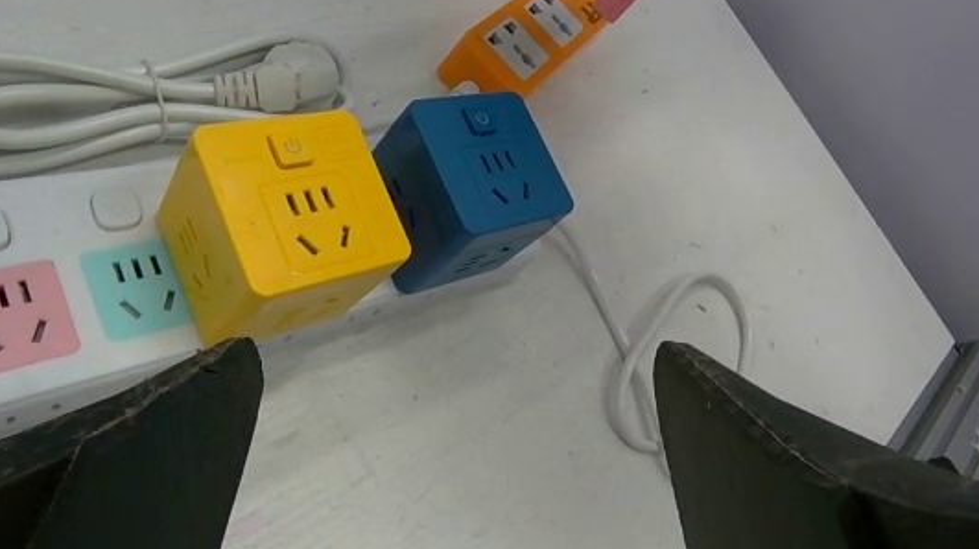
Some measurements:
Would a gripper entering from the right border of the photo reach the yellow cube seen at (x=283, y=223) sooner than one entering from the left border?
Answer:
no
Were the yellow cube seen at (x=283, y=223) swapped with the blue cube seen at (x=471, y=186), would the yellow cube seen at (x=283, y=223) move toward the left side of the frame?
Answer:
no
